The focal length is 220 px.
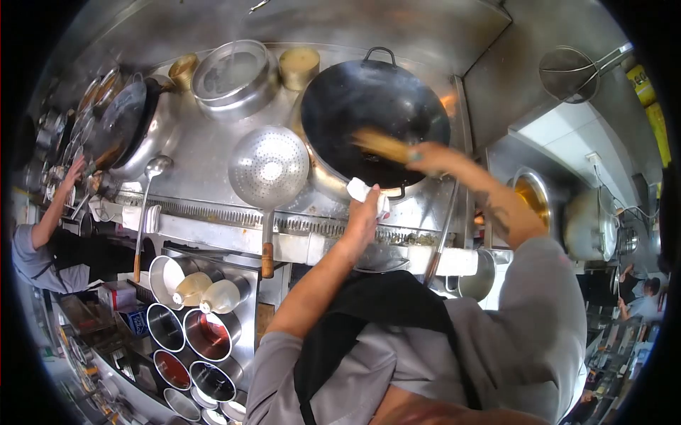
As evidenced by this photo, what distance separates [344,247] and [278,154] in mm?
422

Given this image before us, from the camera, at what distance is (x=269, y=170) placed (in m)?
0.677

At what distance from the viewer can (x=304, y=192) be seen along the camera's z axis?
74.0cm

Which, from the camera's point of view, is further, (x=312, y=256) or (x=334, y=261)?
(x=312, y=256)

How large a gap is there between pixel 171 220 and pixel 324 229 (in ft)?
1.857

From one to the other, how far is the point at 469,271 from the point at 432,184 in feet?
1.169

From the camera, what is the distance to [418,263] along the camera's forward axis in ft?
2.131

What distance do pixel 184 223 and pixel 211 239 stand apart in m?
0.126

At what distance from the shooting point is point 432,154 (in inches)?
18.36

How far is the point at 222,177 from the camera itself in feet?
2.311

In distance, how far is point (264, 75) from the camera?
2.132 feet

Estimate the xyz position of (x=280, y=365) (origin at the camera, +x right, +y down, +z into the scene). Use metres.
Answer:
(-0.092, 0.222, 0.258)

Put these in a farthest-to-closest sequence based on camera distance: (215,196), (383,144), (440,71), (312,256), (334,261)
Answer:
(440,71), (215,196), (312,256), (383,144), (334,261)

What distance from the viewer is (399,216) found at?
764mm

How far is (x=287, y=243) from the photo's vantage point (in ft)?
2.080

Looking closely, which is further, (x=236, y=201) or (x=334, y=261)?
(x=236, y=201)

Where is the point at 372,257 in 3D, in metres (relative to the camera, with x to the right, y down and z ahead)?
(0.088, 0.123, 0.641)

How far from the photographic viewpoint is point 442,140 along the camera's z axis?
58.5 cm

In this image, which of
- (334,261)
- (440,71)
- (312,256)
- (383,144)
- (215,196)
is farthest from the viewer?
(440,71)

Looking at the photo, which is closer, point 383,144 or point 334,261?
point 334,261

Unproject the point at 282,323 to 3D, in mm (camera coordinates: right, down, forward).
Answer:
(-110, 195, 353)

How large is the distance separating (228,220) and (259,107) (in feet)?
1.506

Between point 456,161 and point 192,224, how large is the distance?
78.9cm
